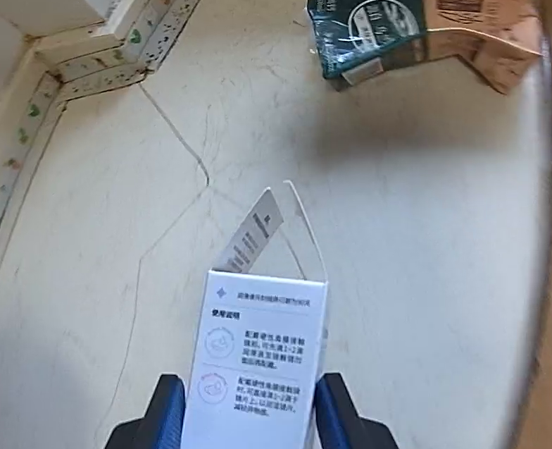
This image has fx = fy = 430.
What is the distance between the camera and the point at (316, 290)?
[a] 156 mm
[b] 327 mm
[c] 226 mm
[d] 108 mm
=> d
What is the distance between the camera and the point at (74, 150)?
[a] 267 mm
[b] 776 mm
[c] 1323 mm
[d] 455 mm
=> a
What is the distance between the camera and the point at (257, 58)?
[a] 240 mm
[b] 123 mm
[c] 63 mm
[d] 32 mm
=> a
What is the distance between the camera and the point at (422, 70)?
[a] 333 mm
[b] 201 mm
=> b
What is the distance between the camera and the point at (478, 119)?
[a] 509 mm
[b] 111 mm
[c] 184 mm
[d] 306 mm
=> c
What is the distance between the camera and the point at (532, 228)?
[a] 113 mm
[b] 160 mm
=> b
